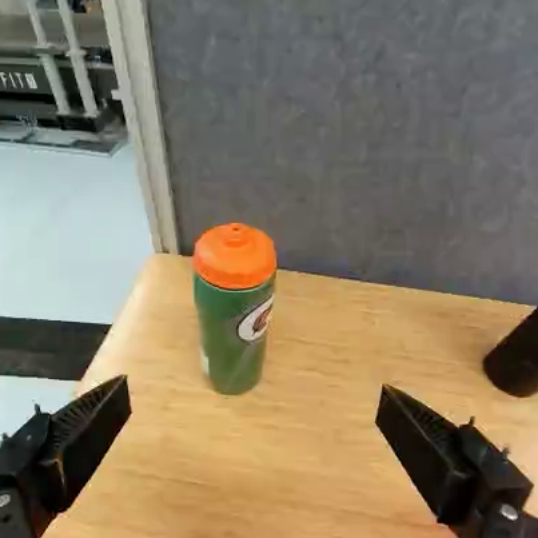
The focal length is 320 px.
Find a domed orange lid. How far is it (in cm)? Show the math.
Position in the image: (232, 254)
Opposite edges: (194, 256), (275, 256)
Apparent size = 275 - 194 = 81 px
Real size: about 6.7 cm
Distance from the camera = focal length * real size / apparent size = 320 * 6.7 / 81 = 26.5 cm
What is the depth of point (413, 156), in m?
0.416
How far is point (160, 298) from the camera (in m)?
0.503
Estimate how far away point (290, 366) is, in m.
0.433
